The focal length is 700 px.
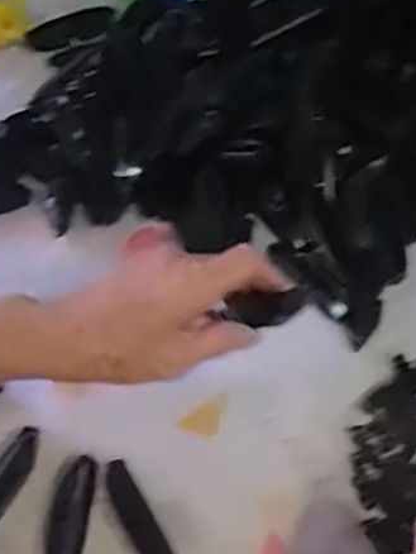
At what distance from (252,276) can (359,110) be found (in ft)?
0.64

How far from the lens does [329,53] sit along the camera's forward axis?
52.2cm

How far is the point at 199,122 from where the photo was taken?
1.694ft

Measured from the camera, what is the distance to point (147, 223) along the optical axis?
537mm

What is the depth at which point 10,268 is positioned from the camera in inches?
21.28

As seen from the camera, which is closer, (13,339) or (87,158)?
(13,339)

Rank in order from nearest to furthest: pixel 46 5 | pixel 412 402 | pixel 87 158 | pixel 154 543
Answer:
pixel 154 543, pixel 412 402, pixel 87 158, pixel 46 5

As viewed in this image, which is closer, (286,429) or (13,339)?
(13,339)

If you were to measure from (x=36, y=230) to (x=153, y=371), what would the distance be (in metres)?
0.20

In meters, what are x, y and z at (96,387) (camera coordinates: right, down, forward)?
(-0.073, 0.073, 0.467)

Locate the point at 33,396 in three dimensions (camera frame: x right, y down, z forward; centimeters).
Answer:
(-11.5, 7.9, 47.0)

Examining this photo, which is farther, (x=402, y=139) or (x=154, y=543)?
(x=402, y=139)

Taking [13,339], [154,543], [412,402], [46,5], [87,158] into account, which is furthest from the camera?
[46,5]

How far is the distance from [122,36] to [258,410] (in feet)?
1.07

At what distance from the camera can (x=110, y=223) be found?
0.54 meters

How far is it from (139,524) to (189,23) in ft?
1.22

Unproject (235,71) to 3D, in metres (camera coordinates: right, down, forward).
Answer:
(0.021, -0.149, 0.520)

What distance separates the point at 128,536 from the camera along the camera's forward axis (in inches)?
16.75

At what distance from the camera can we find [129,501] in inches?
16.39

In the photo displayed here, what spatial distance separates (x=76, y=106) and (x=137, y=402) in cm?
23.6

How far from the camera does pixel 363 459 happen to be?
1.439 ft

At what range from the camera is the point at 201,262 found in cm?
39.0

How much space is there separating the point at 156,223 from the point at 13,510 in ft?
0.74
